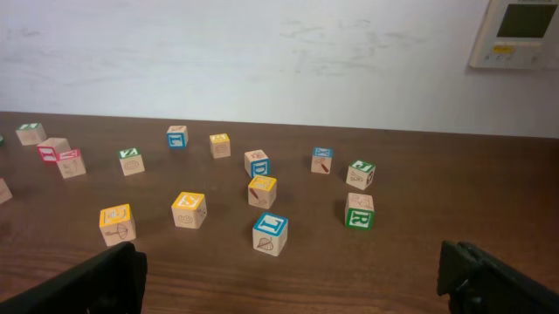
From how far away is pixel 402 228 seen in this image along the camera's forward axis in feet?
1.149

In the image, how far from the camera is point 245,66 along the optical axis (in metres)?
0.571

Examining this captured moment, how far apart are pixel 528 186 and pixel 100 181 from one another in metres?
0.658

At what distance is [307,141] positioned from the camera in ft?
1.829

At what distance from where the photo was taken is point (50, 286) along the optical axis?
6.2cm

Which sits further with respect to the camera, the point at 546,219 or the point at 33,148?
the point at 33,148

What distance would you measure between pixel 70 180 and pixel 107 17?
328mm

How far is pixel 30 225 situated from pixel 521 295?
1.487 feet

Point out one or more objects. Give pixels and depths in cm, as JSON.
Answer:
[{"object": "blue cube", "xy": [270, 235], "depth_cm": 29.6}]

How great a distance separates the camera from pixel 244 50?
0.556 meters

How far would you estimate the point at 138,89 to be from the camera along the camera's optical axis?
608 mm

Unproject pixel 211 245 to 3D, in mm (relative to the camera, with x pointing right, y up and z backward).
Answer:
(-74, -102, -321)

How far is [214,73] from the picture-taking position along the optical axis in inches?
22.92

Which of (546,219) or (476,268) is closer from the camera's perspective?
(476,268)

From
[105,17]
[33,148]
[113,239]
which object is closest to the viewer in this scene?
[113,239]

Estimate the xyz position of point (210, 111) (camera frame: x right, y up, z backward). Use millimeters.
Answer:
(-145, 99, -623)

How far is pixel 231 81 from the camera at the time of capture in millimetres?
589
